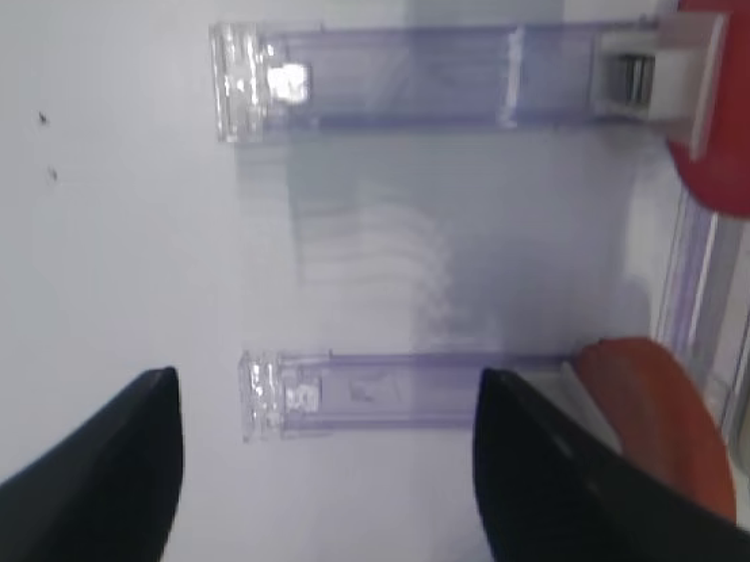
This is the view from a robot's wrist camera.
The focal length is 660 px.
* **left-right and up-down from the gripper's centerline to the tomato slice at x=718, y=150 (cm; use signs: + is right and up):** [10.9, 2.6]
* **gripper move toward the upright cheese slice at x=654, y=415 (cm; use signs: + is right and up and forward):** [9.3, -4.5, 5.5]
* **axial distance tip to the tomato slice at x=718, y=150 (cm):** 7.8
